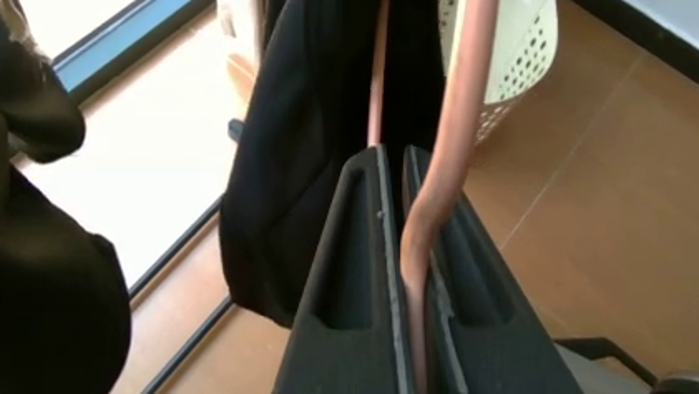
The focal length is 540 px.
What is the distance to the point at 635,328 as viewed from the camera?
3.714 ft

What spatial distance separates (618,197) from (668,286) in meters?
0.227

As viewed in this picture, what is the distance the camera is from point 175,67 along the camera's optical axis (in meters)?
1.338

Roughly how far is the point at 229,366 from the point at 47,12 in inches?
37.75

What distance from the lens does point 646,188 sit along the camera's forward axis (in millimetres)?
1274

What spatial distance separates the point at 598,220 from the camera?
1.237m

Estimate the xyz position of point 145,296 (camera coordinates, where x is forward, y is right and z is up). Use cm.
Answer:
(110.2, -41.4, -20.2)

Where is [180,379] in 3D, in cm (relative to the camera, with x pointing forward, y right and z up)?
(104.2, -32.5, -35.1)

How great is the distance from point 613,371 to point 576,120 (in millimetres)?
691

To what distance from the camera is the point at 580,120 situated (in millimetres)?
1351

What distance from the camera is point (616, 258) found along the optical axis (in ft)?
3.932

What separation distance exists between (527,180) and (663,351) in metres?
0.460

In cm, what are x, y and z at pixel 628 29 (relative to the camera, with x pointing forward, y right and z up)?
(142.9, 75.0, 45.1)

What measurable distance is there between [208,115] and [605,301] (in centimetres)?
98.7

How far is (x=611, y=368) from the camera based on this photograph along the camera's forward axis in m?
0.951

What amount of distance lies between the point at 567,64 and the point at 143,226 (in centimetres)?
113.2

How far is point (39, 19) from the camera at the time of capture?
1.289 metres

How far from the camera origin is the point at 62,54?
127.9 cm
